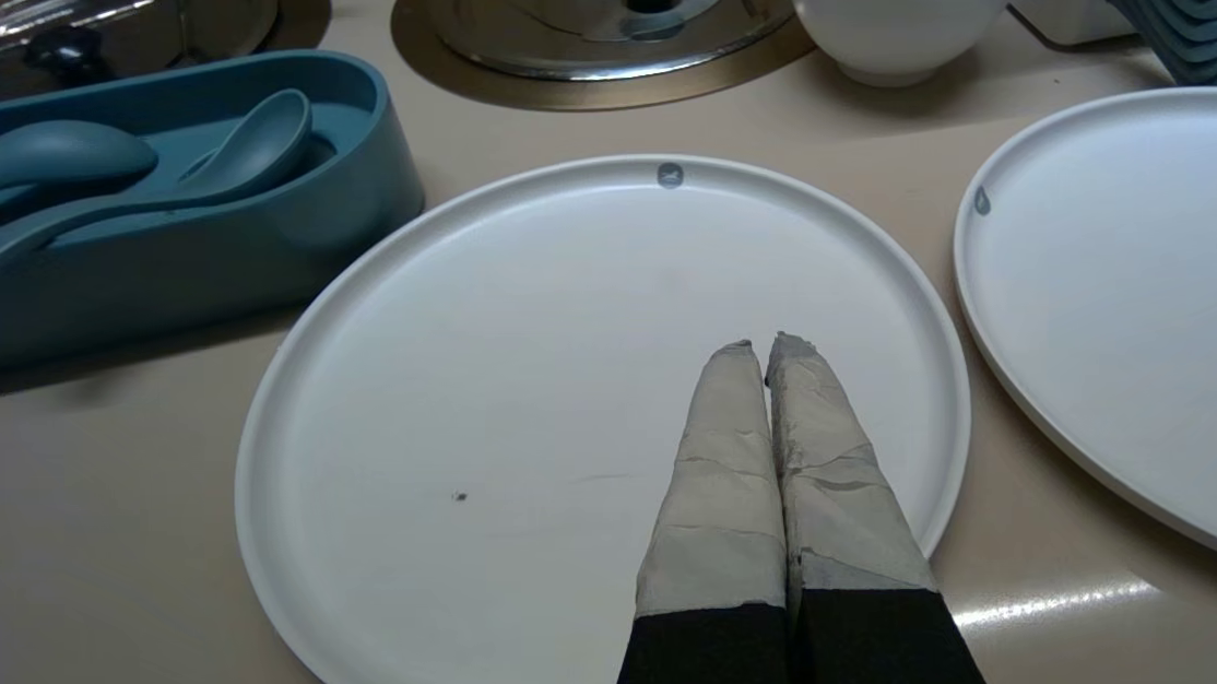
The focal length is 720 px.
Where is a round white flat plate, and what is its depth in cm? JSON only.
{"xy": [470, 361], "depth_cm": 26.7}
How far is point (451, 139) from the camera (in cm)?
35.6
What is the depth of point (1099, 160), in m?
0.300
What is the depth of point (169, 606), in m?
0.224
